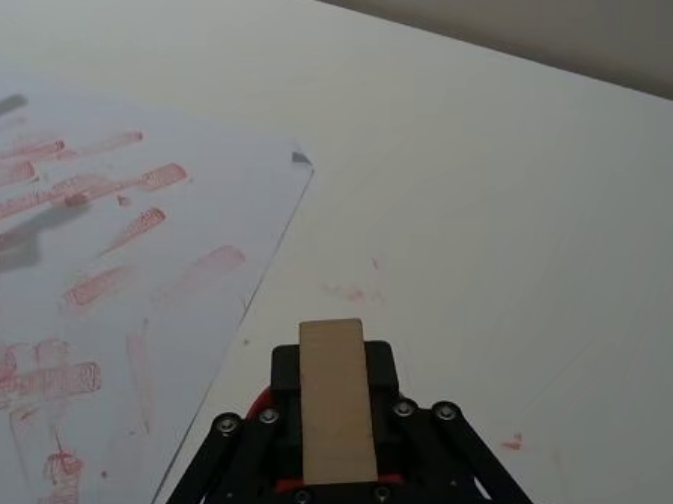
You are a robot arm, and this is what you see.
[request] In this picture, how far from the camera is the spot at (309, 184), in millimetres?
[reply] 292 mm.
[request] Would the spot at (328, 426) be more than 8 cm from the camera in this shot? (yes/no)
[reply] Yes.
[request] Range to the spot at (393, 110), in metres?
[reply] 0.322 m.
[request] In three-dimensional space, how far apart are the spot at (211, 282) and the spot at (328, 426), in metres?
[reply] 0.131 m.
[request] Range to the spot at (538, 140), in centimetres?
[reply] 30.8 cm.
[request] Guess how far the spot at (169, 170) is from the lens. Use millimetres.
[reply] 294 mm.
